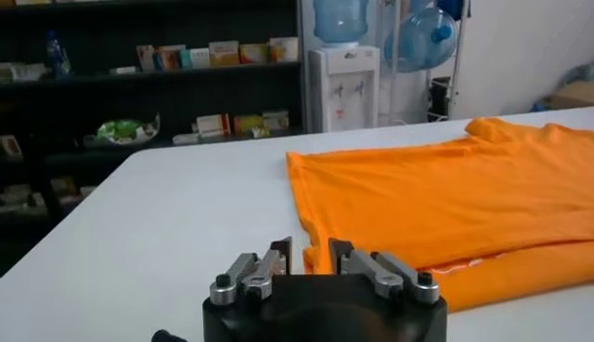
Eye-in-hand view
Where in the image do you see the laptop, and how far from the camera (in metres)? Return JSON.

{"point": null, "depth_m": null}

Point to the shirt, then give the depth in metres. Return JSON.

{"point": [445, 196], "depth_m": 0.36}

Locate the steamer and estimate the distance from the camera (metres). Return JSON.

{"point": null, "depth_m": null}

